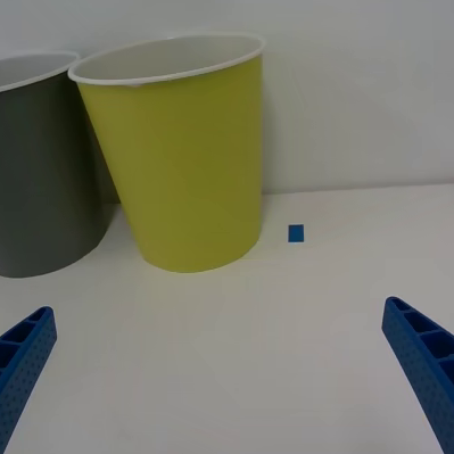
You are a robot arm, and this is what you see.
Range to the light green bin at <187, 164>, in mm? It's about 443 mm away.
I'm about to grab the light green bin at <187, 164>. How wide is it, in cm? Something like 17.4 cm.
